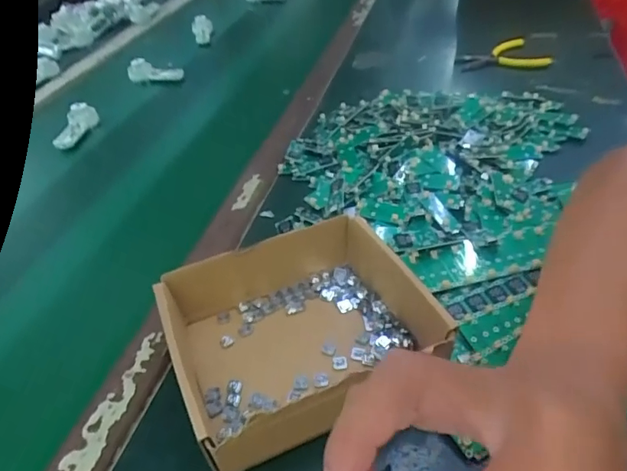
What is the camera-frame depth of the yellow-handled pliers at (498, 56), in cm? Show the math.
Edges: (454, 61), (554, 59)
Physical span across the line of sight: about 14.8 cm
Span in pixels = sqrt((554 - 454)^2 + (61 - 59)^2) = 100 px
Focal length: about 500 px
Distance = focal length * physical span / span in pixels = 500 * 14.8 / 100 = 74.0 cm
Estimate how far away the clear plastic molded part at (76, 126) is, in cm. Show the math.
Edges: (86, 103), (62, 150)
Physical span across the line of sight: about 7.2 cm
Span in pixels = sqrt((86 - 62)^2 + (150 - 103)^2) = 53 px
Distance = focal length * physical span / span in pixels = 500 * 7.2 / 53 = 67.9 cm
